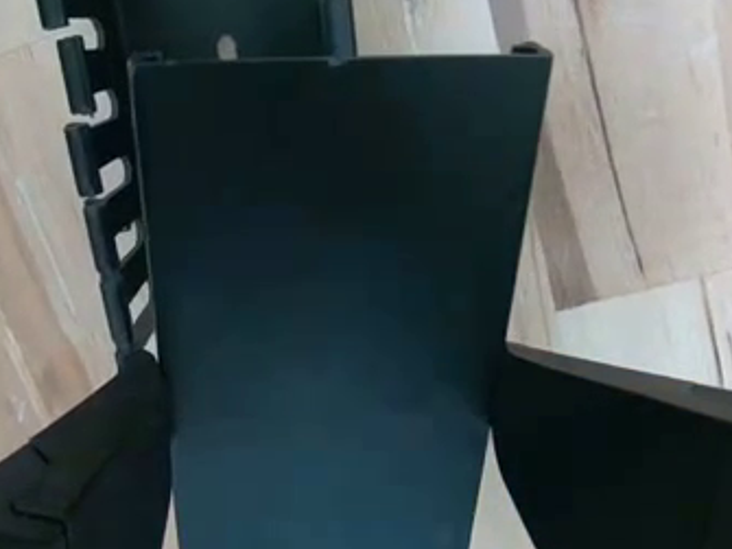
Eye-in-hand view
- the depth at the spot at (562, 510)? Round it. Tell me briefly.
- The camera sees the spot at (562, 510) at a depth of 0.09 m.
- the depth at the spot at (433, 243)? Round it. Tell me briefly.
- The camera sees the spot at (433, 243) at a depth of 0.10 m.
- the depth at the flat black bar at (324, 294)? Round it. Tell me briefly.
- The camera sees the flat black bar at (324, 294) at a depth of 0.10 m.
